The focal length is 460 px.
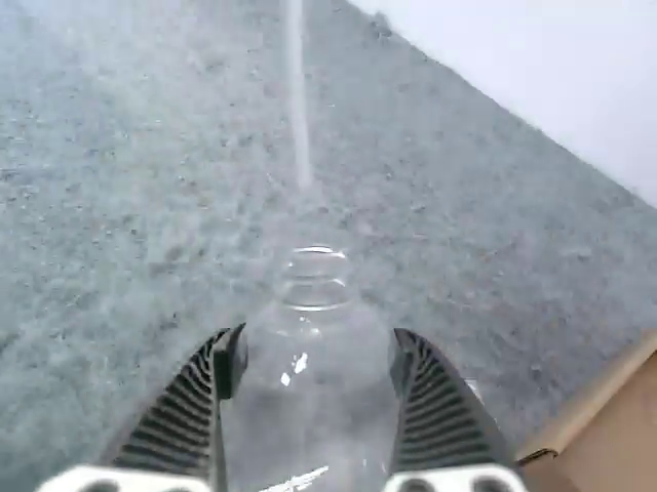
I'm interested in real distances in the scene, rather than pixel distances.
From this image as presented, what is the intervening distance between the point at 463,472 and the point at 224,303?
0.196 metres

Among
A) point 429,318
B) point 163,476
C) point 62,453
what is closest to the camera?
point 163,476

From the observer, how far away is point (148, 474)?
7.3 cm

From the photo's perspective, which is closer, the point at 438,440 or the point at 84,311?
the point at 438,440

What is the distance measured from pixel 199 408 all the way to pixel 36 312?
0.189m

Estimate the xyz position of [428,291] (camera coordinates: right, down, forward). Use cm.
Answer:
(5.5, 2.7, 27.9)

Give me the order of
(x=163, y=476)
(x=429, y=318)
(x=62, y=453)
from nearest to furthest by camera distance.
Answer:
(x=163, y=476)
(x=62, y=453)
(x=429, y=318)

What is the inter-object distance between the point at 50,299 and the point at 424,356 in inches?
8.30

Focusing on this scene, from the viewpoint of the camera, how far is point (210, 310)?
249 mm

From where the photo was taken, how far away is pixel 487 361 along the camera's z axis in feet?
0.849

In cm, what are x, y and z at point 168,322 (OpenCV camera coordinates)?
(-8.8, 3.9, 24.2)

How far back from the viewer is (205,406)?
9.4 centimetres

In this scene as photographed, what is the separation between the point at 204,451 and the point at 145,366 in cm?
16.3

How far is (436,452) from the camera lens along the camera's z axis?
0.082m

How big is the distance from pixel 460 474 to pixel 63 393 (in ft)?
0.678

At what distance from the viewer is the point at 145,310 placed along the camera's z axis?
0.243 m

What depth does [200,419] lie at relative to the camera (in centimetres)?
9.0

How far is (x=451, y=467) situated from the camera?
7.8 cm

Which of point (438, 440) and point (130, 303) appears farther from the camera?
point (130, 303)

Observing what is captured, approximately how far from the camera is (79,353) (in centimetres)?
22.6

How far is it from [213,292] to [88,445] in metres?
0.090

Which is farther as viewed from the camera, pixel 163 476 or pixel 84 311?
pixel 84 311

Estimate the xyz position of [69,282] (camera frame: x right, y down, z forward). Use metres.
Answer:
(-0.142, 0.019, 0.246)
